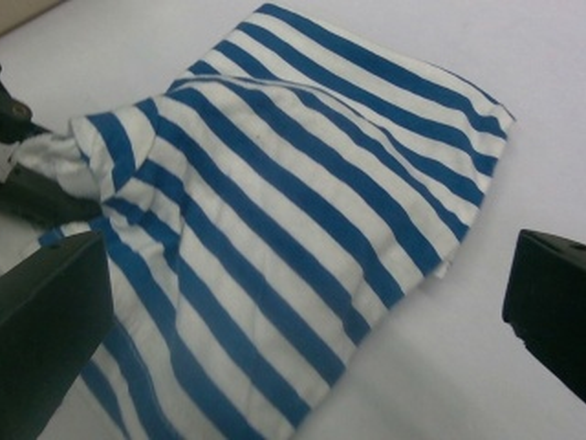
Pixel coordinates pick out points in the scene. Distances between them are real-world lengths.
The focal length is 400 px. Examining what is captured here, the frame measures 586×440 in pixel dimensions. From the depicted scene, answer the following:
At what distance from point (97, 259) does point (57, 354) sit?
2.1cm

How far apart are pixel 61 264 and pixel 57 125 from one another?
182 millimetres

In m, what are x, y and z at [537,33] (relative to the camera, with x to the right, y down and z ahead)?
(0.134, -0.103, 0.226)

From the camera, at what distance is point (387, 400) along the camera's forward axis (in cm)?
14.4

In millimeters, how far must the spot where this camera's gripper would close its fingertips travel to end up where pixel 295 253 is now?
35

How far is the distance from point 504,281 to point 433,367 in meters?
0.046

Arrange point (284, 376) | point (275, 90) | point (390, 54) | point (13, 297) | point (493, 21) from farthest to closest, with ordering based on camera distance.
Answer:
point (493, 21), point (390, 54), point (275, 90), point (284, 376), point (13, 297)

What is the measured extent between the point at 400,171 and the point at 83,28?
23.1cm

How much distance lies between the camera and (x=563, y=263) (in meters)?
0.080

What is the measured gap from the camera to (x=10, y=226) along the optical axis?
0.153 metres

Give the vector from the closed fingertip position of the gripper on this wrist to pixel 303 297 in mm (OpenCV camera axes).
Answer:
(1, 21, 28)

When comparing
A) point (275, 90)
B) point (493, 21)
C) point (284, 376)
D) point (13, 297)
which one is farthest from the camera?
point (493, 21)

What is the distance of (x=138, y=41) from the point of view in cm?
24.5

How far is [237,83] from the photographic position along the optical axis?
0.574 ft

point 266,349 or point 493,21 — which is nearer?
point 266,349

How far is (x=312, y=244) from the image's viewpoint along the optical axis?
14.8 cm

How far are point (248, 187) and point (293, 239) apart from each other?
3.0cm

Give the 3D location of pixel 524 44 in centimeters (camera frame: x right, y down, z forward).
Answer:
(12.6, -9.5, 22.3)

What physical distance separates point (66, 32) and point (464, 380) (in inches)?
11.76

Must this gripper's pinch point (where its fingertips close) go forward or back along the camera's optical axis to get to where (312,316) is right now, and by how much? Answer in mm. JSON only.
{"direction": "forward", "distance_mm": 27}

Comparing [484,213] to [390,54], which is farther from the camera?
[390,54]

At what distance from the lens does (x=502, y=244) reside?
17.0 cm

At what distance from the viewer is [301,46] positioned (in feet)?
0.681

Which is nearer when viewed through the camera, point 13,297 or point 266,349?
point 13,297

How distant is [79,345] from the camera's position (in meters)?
0.073

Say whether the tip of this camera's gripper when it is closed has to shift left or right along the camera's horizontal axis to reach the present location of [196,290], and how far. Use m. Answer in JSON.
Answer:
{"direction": "left", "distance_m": 0.038}

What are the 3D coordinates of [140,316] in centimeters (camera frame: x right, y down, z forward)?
(-5.7, 3.6, 14.5)
